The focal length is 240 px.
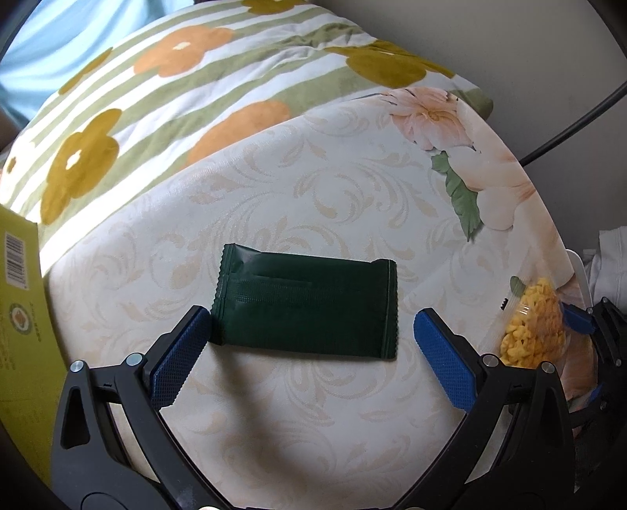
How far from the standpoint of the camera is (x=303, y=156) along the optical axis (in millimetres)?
142

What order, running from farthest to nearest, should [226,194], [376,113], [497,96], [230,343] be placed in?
[497,96] → [376,113] → [226,194] → [230,343]

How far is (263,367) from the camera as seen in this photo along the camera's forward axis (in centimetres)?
10.7

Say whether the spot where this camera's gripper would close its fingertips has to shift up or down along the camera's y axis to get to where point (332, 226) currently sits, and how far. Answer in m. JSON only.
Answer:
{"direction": "up", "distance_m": 0.042}

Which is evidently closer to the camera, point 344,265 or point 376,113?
point 344,265

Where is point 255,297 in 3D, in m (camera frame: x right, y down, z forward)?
(-0.028, 0.028, 0.112)

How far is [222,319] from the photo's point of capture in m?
0.108

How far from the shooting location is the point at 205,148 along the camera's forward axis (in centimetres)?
29.8

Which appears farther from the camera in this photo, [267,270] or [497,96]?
[497,96]

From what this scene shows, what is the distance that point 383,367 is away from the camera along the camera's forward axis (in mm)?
112

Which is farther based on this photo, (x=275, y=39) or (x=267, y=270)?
(x=275, y=39)

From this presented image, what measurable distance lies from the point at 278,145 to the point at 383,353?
0.135 metres

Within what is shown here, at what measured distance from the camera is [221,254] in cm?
12.1

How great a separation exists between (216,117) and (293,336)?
1.274ft

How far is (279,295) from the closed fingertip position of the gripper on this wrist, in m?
0.025

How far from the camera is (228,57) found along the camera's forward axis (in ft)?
1.387

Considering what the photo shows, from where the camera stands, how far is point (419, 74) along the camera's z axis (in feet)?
1.157

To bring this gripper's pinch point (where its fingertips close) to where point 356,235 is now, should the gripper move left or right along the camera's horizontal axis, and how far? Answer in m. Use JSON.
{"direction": "right", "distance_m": 0.024}

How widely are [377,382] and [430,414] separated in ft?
0.155

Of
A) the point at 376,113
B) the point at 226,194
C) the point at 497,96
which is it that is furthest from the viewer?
the point at 497,96

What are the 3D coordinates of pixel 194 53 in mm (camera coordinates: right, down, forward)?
(-302, -472, 418)

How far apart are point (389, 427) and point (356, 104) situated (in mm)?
218

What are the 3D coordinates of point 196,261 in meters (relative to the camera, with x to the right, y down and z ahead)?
(-0.062, 0.011, 0.118)

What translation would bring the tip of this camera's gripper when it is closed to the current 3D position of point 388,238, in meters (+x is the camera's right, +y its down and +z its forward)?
(0.043, -0.036, 0.002)

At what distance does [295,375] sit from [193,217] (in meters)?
0.101

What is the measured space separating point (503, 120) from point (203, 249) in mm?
716

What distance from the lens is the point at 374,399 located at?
0.349ft
